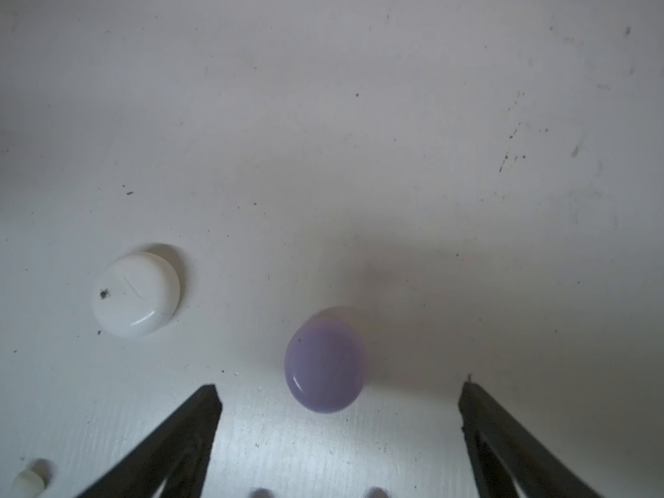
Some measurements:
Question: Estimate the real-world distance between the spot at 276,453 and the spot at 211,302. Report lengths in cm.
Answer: 9.8cm

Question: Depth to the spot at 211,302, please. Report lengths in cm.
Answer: 19.3cm

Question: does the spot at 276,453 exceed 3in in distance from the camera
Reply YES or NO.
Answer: YES

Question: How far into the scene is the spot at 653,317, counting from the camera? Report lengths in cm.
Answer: 18.4cm

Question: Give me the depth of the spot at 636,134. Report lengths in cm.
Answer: 21.3cm

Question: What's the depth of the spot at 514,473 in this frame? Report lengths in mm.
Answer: 71mm

